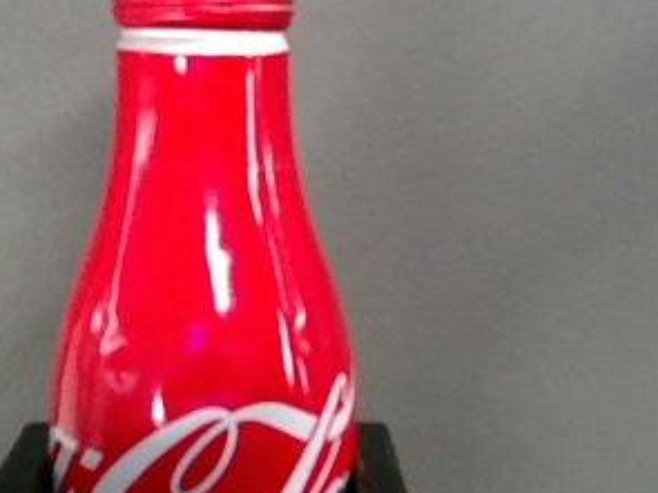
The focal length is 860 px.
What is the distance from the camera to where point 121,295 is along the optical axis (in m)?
0.12

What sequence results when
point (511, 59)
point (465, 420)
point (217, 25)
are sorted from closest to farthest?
point (217, 25) < point (511, 59) < point (465, 420)

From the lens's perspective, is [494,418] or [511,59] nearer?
[511,59]

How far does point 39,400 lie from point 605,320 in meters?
0.17

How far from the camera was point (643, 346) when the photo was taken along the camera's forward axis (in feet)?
0.92

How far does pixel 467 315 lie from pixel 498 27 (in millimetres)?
85

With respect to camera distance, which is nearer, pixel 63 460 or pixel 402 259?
pixel 63 460

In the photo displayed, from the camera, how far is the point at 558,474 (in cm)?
28.4

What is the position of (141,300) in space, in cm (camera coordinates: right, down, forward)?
(-2.7, 0.8, 12.2)

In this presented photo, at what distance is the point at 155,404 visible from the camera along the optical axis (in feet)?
0.40

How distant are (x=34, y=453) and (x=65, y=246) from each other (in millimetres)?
112

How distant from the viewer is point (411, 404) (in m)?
0.27

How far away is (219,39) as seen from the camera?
119 millimetres

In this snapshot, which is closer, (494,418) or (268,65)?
(268,65)

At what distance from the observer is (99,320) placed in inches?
4.92

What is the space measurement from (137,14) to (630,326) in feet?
0.67

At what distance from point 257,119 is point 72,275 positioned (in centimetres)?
13.6

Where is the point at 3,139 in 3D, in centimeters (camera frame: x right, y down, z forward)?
(-9.0, -2.9, 22.9)

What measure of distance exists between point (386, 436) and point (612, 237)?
0.15 m

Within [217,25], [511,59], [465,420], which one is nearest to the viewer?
[217,25]

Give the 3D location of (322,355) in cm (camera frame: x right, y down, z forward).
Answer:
(-0.1, 1.6, 12.9)

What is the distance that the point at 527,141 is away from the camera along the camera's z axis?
0.841 ft

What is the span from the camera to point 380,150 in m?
0.25
